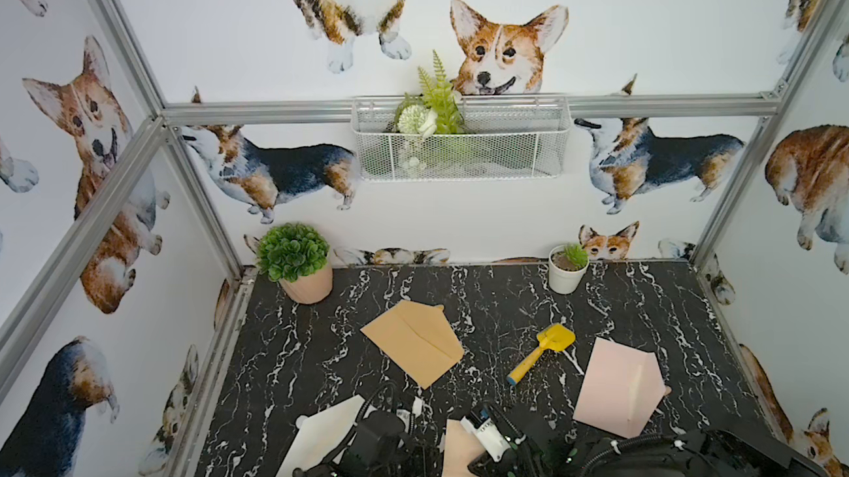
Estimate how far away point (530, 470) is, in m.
0.706
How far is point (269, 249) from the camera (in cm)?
103.6
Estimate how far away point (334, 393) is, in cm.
101.4
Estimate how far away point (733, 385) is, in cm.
102.1
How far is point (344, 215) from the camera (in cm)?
115.8
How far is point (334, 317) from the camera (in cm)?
114.1
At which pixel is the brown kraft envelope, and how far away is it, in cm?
(420, 337), 109.1 cm
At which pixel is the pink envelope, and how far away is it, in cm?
(624, 388), 100.8 cm
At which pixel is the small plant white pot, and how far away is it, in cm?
(568, 261), 112.5 cm
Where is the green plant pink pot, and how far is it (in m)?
(295, 257), 1.038 m
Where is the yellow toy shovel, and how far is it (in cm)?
(557, 338), 108.9 cm
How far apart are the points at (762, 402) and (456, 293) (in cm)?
71.0
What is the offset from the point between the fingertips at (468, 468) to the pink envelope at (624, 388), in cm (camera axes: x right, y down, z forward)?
32.6, -12.6, 12.0
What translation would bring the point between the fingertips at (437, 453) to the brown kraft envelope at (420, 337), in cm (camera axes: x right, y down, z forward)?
-4.3, -19.4, 22.1
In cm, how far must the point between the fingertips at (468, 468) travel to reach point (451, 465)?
3.1
